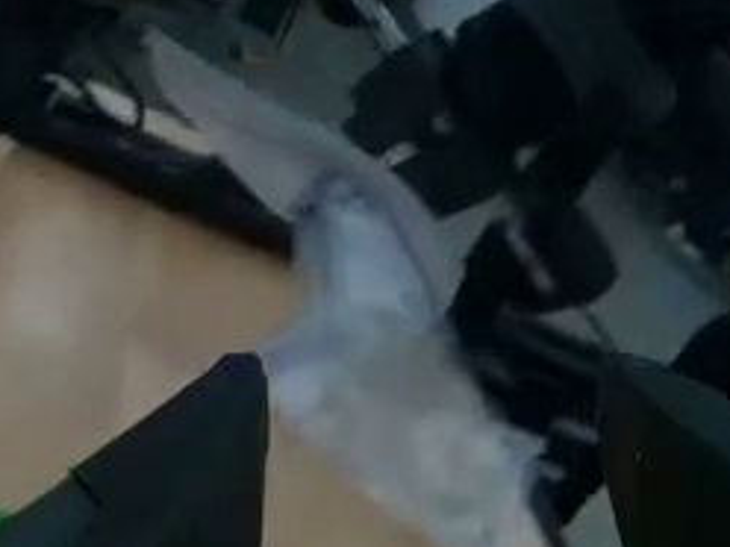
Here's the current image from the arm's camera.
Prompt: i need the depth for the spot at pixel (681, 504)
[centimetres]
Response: ~8.6 cm.

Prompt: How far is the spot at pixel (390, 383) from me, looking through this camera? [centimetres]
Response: ~56.8 cm.

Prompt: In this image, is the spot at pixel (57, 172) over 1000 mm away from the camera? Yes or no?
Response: No.

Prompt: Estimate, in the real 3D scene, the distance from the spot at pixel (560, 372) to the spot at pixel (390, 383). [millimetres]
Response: ~228 mm.

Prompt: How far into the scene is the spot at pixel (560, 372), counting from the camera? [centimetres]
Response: ~74.9 cm.

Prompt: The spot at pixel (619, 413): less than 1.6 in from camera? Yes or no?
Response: No.

